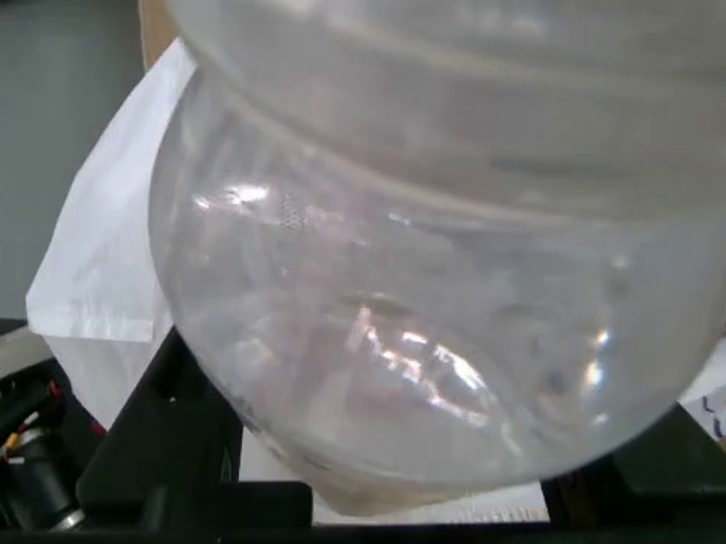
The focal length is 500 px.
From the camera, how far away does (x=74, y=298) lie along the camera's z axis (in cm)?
16.6

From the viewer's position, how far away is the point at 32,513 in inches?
27.10

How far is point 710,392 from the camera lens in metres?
0.189

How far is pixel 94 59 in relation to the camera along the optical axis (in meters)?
1.154

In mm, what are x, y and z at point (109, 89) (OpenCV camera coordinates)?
(-601, -434, 1128)

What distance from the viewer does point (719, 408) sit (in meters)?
0.191

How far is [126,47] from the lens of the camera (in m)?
1.169

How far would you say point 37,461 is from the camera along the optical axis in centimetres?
69.9

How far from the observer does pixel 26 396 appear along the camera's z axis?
743mm

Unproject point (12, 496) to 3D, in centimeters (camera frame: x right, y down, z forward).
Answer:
(-51.2, 32.9, 68.7)

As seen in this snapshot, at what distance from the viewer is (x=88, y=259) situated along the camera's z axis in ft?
0.545
